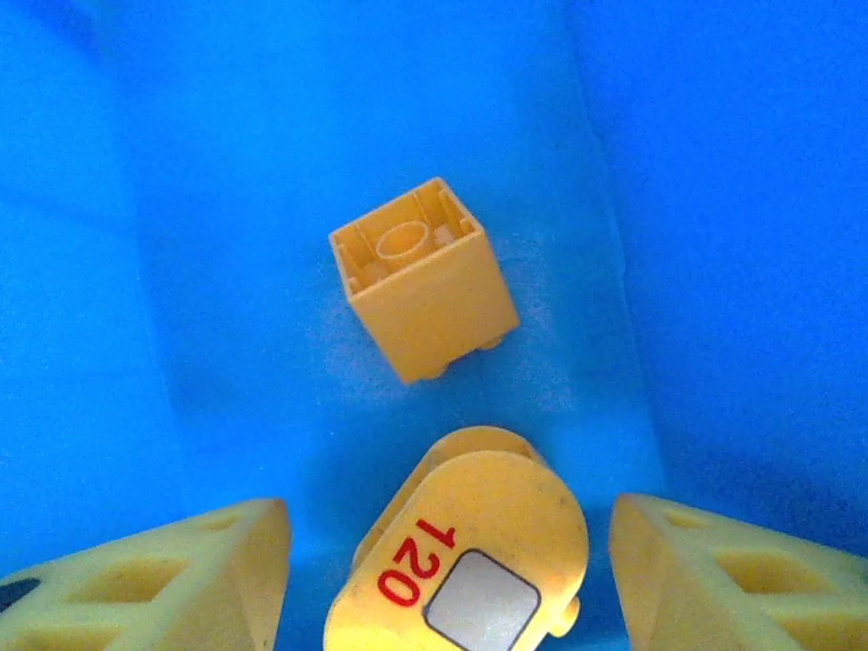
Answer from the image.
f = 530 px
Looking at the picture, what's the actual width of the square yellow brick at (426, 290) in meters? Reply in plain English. A gripper closing on the square yellow brick at (426, 290) needs an opening of about 0.031 meters.
